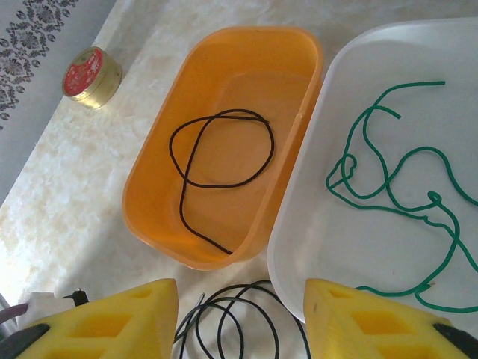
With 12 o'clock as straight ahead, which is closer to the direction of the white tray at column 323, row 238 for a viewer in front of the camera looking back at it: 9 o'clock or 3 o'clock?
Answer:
9 o'clock
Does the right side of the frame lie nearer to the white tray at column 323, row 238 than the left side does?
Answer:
yes
